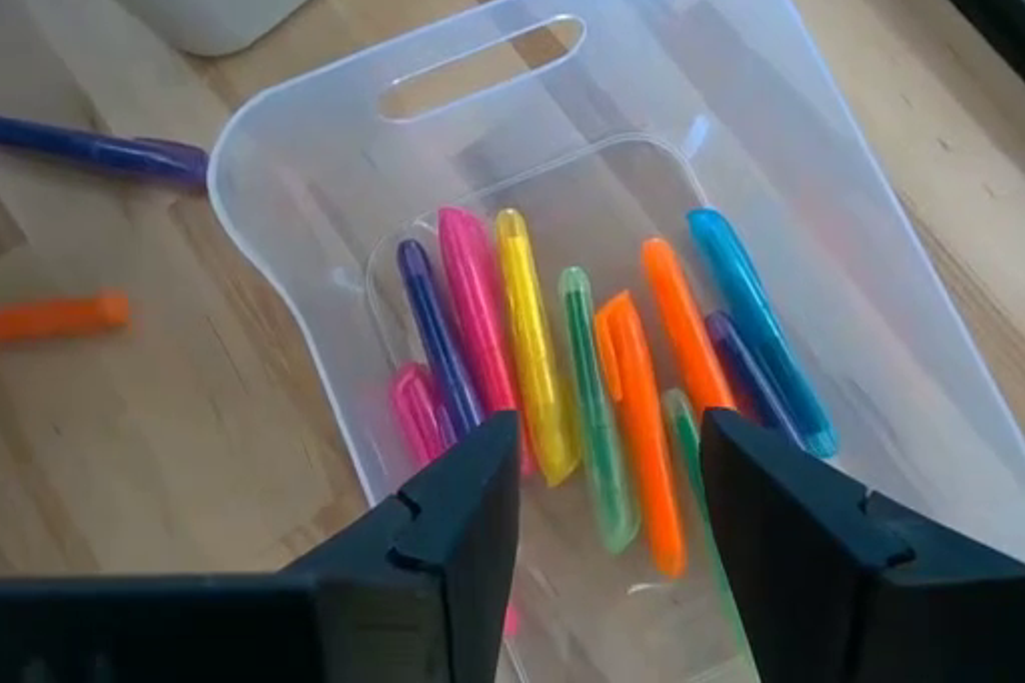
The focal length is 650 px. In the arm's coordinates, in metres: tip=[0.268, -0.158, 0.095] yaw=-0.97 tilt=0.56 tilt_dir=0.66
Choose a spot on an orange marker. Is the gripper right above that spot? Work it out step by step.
Orange marker: at (617, 325)
Spot straight below the gripper: (602, 444)
Gap right in the picture ≈ 0.005 m
Gap up in the picture ≈ 0.035 m
Picture right, in the arm's axes = (cos(yaw), sin(yaw)) = (cos(-0.97), sin(-0.97)) = (0.565, -0.825)
Picture up, in the arm's axes = (-sin(yaw), cos(yaw)) = (0.825, 0.565)
Move = gap right · picture right + gap up · picture up = 0.005 · (0.565, -0.825) + 0.035 · (0.825, 0.565) = (0.032, 0.016) m
New position = tip + move = (0.268, -0.158) + (0.032, 0.016) = (0.300, -0.142) m
Distance to move = √(0.032² + 0.016²) = 0.036 m
Lined up (within 0.02 m)? 0.036 ≥ 0.02, so no
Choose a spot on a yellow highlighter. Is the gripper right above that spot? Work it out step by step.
Yellow highlighter: at (529, 323)
Spot straight below the gripper: (602, 444)
Gap right in the picture ≈ -0.022 m
Gap up in the picture ≈ 0.037 m
Picture right, in the arm's axes = (cos(yaw), sin(yaw)) = (cos(-0.97), sin(-0.97)) = (0.565, -0.825)
Picture up, in the arm's axes = (-sin(yaw), cos(yaw)) = (0.825, 0.565)
Move = gap right · picture right + gap up · picture up = -0.022 · (0.565, -0.825) + 0.037 · (0.825, 0.565) = (0.018, 0.039) m
New position = tip + move = (0.268, -0.158) + (0.018, 0.039) = (0.286, -0.119) m
Distance to move = √(0.018² + 0.039²) = 0.043 m
Lined up (within 0.02 m)? 0.043 ≥ 0.02, so no
